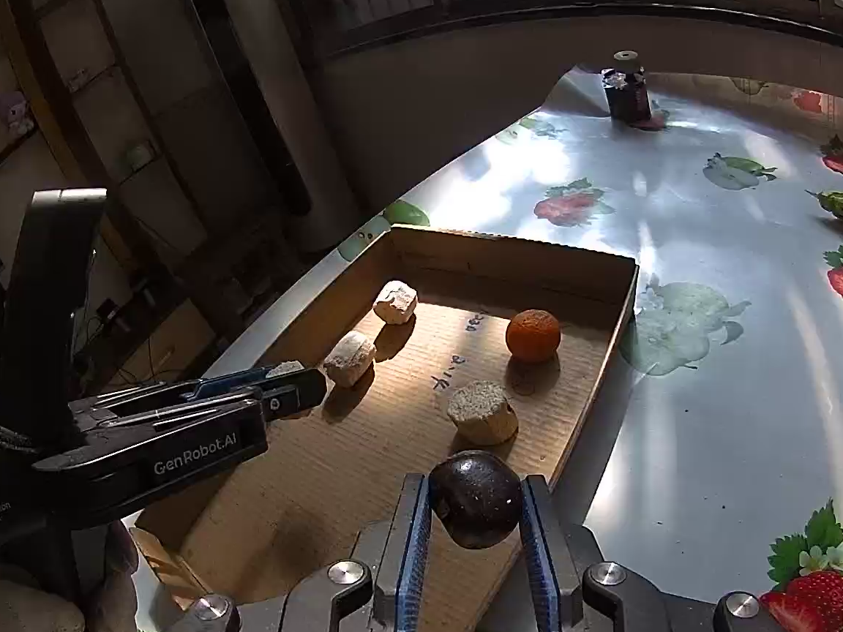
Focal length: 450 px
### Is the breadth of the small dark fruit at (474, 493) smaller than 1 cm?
No

